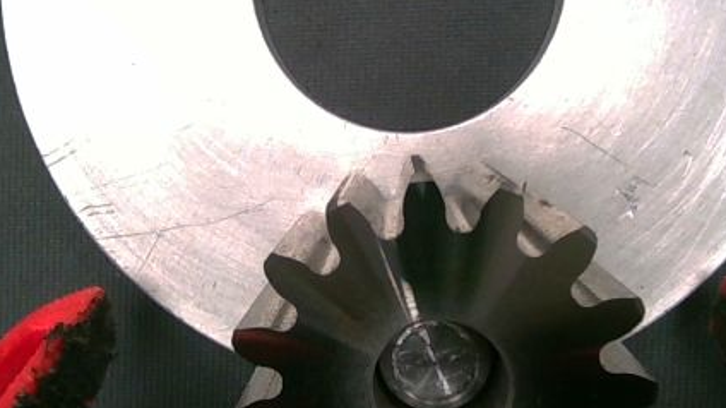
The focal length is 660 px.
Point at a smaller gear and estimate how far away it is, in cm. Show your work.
Position in the image: (444, 366)
Opposite edges: (250, 361), (634, 361)
Apparent size = 634 - 250 = 384 px
Physical size: about 4.8 cm
Depth = focal length * physical size / apparent size = 660 * 4.8 / 384 = 8.2 cm
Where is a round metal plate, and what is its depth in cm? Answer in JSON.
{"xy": [661, 117], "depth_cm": 10.5}
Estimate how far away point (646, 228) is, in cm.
10.6
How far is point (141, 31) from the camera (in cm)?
10.9
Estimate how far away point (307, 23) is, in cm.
11.4
